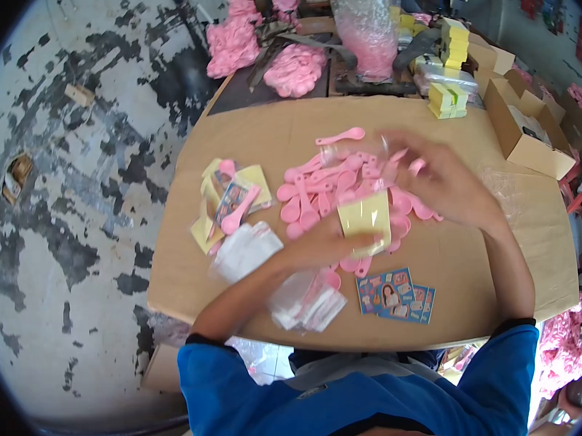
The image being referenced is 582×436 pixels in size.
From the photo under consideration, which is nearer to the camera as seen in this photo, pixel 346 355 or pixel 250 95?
pixel 346 355

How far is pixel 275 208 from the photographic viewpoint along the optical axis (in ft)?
1.47

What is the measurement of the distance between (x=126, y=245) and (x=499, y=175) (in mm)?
1328

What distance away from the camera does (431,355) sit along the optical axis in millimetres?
439

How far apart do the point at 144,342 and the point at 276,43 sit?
146.7 cm

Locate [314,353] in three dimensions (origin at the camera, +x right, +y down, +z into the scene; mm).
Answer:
(61, 379, 538)

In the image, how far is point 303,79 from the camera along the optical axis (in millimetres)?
541

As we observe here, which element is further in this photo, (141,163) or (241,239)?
(141,163)

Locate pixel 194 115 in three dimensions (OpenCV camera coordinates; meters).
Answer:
(-0.594, -0.616, 1.158)

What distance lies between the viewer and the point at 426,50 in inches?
16.79

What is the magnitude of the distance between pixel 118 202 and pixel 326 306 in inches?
37.14

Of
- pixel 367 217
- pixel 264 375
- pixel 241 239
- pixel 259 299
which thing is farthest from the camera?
pixel 264 375

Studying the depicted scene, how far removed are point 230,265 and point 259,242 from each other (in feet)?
0.23

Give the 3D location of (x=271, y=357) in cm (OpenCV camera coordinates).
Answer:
(-11.2, 74.1, 102.1)

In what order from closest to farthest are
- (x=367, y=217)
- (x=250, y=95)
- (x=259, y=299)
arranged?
(x=367, y=217) → (x=259, y=299) → (x=250, y=95)

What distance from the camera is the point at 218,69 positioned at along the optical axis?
2.462 ft

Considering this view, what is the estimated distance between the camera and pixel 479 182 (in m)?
0.15

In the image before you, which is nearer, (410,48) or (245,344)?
(410,48)

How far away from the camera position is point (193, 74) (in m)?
1.07

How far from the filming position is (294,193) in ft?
1.44

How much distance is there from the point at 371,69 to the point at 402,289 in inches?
24.51

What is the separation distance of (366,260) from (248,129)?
44.3 cm

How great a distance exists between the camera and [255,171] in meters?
0.46
